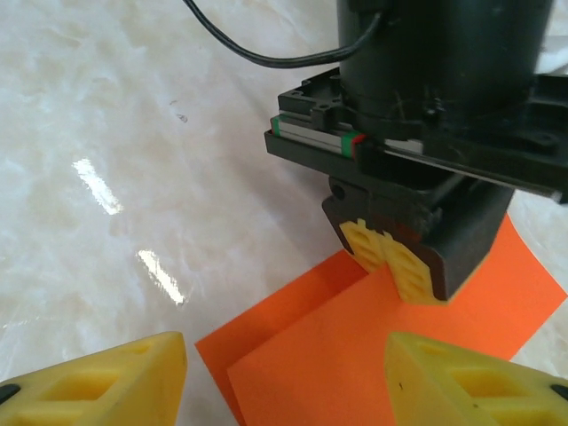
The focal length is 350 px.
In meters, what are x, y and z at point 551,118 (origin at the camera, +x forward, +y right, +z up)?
(0.086, 0.067, 0.025)

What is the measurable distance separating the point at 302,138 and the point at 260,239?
0.07 metres

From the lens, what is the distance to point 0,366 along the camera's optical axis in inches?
5.09

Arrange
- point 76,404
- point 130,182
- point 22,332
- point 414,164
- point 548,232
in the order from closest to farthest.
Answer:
point 76,404
point 414,164
point 22,332
point 130,182
point 548,232

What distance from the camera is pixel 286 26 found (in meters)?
0.22

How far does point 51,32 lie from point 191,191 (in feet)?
0.34

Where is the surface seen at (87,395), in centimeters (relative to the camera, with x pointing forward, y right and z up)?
(7.2, -4.1, -3.7)

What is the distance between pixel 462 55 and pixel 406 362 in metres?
0.07

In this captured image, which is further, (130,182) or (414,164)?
(130,182)

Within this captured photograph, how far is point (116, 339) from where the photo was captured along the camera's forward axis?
143mm

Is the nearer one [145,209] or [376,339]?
[376,339]

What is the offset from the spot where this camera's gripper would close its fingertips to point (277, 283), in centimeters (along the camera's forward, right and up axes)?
(7.7, -0.4, 0.3)

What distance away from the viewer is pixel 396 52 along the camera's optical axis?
8.6 centimetres

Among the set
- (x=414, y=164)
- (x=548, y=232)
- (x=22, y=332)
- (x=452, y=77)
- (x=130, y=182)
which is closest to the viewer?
(x=452, y=77)

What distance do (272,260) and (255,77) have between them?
105 millimetres

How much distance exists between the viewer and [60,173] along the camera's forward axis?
15.4 centimetres

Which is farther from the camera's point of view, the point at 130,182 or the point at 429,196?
the point at 130,182

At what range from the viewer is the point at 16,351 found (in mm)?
132

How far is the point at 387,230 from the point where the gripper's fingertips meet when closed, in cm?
5.2

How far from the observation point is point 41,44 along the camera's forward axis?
0.17m

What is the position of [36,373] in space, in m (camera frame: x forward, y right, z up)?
(0.068, -0.049, -0.031)

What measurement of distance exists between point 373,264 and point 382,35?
0.305 feet

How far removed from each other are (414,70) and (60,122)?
15.5 centimetres

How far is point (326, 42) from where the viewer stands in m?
0.22

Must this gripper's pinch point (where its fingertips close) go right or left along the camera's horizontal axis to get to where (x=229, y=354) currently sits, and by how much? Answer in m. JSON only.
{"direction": "left", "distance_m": 0.025}

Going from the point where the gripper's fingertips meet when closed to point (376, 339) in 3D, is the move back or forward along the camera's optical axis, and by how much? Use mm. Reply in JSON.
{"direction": "forward", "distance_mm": 46}

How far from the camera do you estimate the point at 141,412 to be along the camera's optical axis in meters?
0.07
